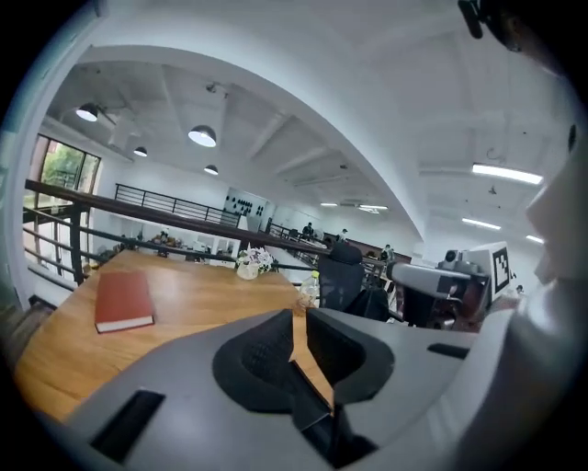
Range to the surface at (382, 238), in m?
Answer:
5.07
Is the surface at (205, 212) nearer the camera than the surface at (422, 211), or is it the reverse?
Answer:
surface at (422, 211)
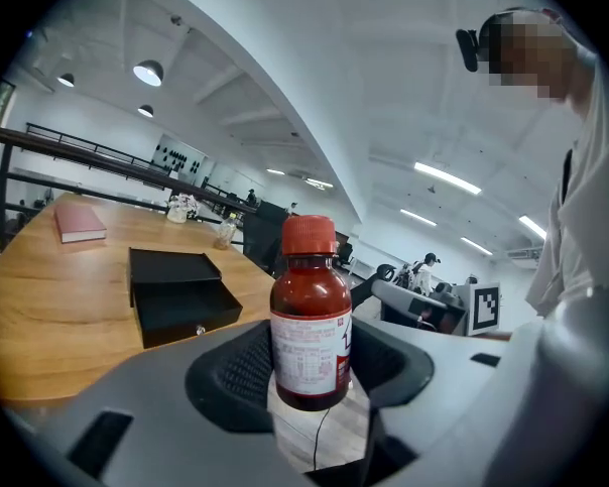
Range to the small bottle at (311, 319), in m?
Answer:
0.07
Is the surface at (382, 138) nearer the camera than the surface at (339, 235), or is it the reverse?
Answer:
surface at (382, 138)
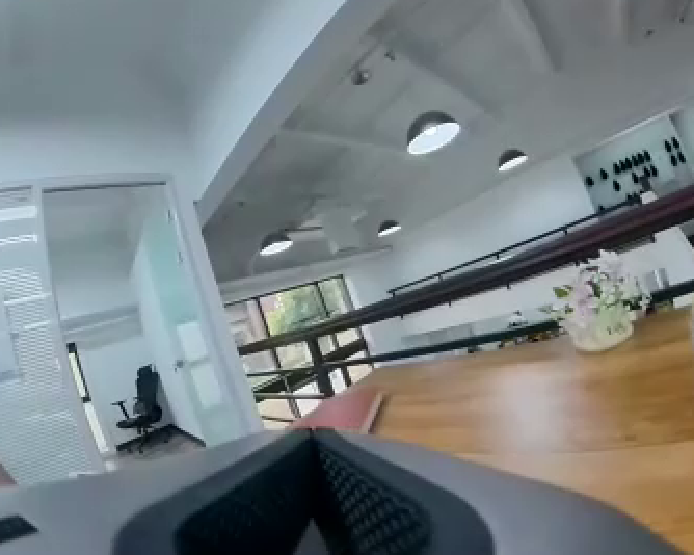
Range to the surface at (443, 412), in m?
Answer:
0.58
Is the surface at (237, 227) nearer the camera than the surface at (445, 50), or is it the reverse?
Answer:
surface at (445, 50)
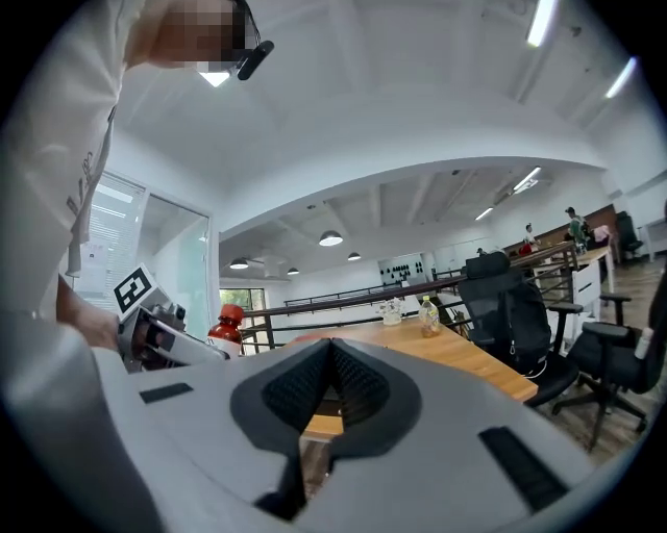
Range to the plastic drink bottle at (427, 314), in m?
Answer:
0.69
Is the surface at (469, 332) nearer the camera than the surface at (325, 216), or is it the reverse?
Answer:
surface at (469, 332)
